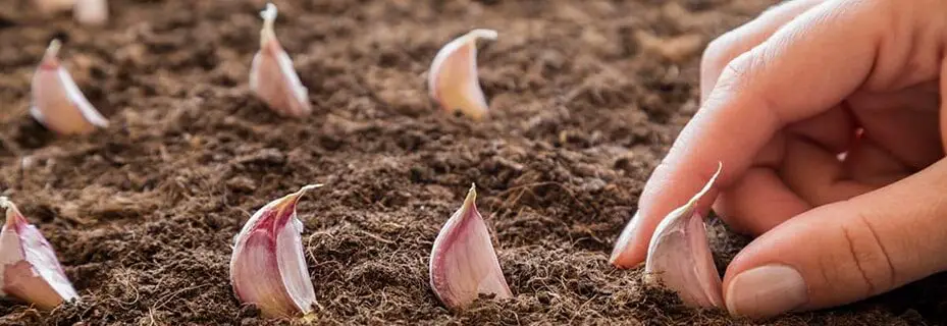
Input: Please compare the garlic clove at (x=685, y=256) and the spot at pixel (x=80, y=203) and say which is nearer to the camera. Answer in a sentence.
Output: Looking at the garlic clove at (x=685, y=256) and the spot at pixel (x=80, y=203), what sits nearer the lens is the garlic clove at (x=685, y=256).
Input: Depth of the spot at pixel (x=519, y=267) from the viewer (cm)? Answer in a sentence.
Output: The camera is separated from the spot at pixel (x=519, y=267) by 32.6 cm.
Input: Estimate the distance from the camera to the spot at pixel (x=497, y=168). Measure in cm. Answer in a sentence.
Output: The distance from the camera to the spot at pixel (x=497, y=168) is 37.4 cm.
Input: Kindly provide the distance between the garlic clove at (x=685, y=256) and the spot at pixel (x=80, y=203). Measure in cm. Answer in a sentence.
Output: The direct distance between the garlic clove at (x=685, y=256) and the spot at pixel (x=80, y=203) works out to 15.5 cm.
